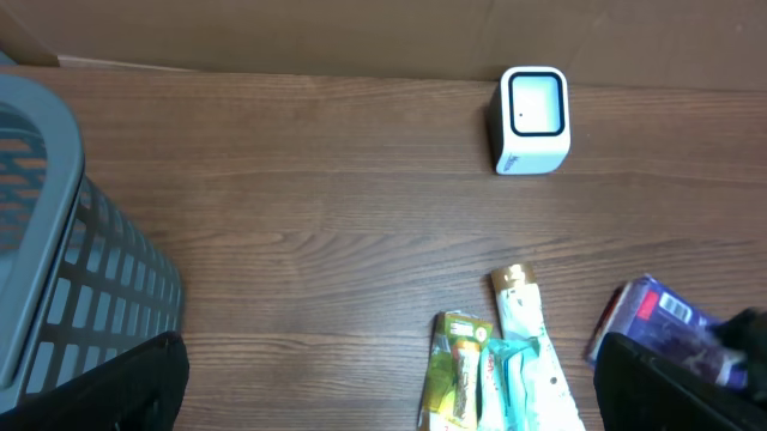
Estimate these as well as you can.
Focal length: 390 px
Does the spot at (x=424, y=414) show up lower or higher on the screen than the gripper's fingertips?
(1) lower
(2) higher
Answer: 1
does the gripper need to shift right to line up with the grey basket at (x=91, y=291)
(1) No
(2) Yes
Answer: 1
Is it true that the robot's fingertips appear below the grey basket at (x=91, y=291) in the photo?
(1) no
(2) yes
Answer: 2
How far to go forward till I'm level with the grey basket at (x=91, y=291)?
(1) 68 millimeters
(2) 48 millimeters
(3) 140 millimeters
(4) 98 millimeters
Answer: 3
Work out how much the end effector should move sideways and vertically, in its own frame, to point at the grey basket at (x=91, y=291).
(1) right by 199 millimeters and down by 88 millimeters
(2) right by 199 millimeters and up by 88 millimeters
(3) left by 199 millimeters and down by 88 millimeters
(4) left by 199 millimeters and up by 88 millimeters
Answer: 3
